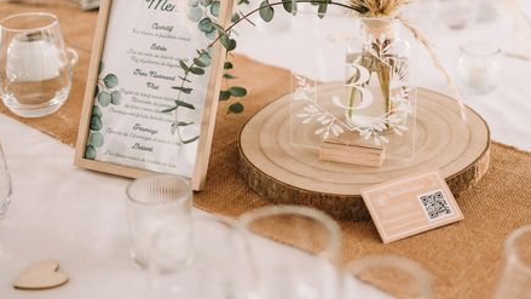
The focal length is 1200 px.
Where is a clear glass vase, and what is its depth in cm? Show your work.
Pixel: (357, 87)
Opposite edges: (345, 143), (371, 18)
Span in pixels = sqrt((371 - 345)^2 + (143 - 18)^2) = 128 px
Actual span: about 14.4 cm
Distance = focal length * actual span / span in pixels = 1200 * 14.4 / 128 = 135.0 cm
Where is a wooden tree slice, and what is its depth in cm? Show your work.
Pixel: (347, 180)
Opposite edges: (241, 168), (490, 142)
Span in pixels = sqrt((490 - 241)^2 + (168 - 142)^2) = 250 px
Actual span: about 27.4 cm
Distance = focal length * actual span / span in pixels = 1200 * 27.4 / 250 = 131.5 cm
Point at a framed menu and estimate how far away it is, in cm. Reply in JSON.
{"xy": [151, 81], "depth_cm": 133.8}
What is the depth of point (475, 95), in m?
1.57
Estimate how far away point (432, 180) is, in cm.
126.9
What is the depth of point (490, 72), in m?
1.58
